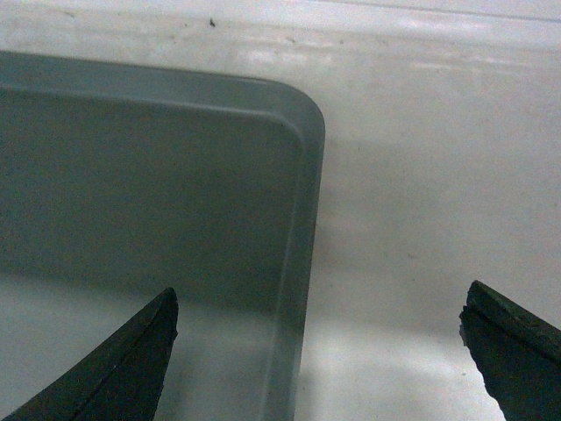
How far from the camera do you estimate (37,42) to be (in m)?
0.238

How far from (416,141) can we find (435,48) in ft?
0.327

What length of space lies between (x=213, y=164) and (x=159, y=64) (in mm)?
102

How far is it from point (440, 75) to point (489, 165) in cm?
8.0

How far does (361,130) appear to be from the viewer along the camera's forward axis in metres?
0.186

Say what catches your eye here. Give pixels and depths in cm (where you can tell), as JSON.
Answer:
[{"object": "tray", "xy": [158, 174]}, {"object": "shelf", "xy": [421, 174], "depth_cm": 16.5}]

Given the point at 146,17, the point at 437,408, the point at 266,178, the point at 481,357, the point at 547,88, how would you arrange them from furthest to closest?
the point at 146,17 > the point at 547,88 > the point at 266,178 > the point at 437,408 > the point at 481,357

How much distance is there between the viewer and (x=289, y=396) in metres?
0.104

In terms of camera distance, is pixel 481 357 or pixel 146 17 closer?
pixel 481 357

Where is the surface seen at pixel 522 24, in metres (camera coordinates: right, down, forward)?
(0.156, -0.127, 0.234)

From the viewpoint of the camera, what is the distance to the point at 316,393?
0.380 ft

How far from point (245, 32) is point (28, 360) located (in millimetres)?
225

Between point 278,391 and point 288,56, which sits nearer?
point 278,391

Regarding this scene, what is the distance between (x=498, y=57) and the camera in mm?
233

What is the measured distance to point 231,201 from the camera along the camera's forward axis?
172 millimetres

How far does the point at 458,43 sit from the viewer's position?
0.242 m

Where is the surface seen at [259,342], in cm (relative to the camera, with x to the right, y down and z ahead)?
(-1.0, 4.4, 12.1)

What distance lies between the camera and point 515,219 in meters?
0.153
